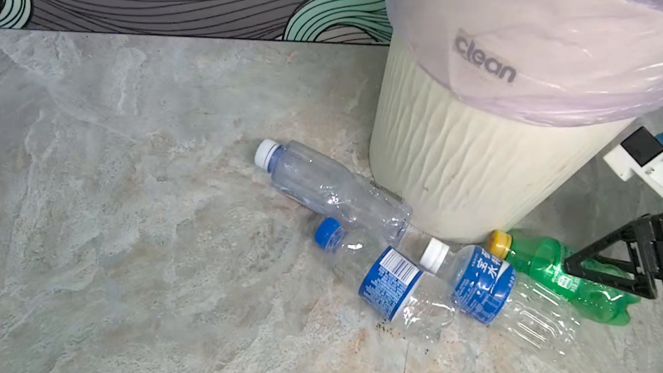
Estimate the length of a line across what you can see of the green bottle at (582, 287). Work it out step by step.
Physical size ≈ 17.5 cm
Endpoints: (501, 231), (629, 319)
Apparent size = √((629 − 501)² + (319 − 231)²) = 155 px
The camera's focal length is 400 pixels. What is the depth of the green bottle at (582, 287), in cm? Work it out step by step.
Distance = focal length × physical size ÷ apparent size = 400 × 17.5 ÷ 155 = 45.2 cm
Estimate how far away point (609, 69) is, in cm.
24.9
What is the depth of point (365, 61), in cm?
61.8
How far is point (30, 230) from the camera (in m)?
0.381
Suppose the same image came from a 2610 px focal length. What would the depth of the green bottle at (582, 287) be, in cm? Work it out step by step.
Distance = focal length × physical size ÷ apparent size = 2610 × 17.5 ÷ 155 = 294.7 cm
